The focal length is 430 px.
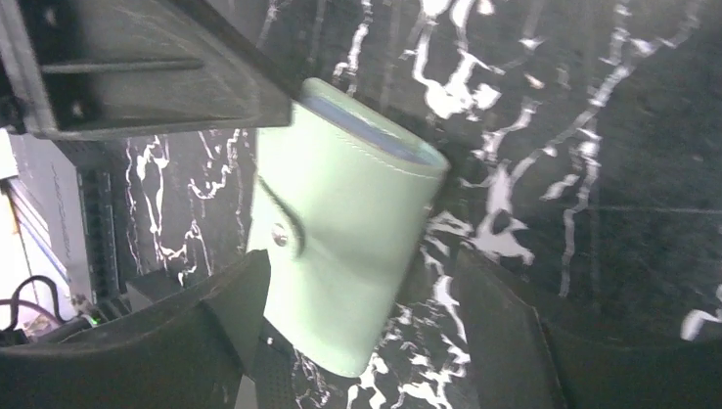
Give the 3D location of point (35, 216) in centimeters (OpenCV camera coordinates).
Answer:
(-43.7, 1.6, 57.1)

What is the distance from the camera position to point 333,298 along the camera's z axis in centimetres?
17.3

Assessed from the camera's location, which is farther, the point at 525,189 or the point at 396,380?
the point at 396,380

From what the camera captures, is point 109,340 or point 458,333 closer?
point 109,340

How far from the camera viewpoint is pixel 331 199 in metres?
0.159

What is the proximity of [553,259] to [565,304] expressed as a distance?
0.050m

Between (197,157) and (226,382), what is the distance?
0.578 ft

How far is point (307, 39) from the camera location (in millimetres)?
172

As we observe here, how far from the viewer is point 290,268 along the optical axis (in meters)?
0.182

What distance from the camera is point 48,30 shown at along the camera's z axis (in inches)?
5.24

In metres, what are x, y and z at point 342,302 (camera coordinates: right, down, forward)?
(-0.007, 0.040, 0.171)

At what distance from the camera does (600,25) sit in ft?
0.352

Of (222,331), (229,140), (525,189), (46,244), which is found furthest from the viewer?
(46,244)

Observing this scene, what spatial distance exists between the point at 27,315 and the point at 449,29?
60.6 centimetres

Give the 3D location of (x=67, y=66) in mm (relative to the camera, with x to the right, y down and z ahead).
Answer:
(-95, -45, 137)

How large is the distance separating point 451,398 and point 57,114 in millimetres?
182

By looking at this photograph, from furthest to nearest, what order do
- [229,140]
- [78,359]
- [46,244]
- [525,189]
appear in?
[46,244] > [229,140] > [525,189] > [78,359]

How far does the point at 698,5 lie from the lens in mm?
94

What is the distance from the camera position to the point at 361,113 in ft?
0.513

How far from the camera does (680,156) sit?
0.104 meters

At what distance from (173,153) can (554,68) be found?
23.3 centimetres

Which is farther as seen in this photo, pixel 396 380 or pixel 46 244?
pixel 46 244

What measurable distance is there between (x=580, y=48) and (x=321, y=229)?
4.14 inches
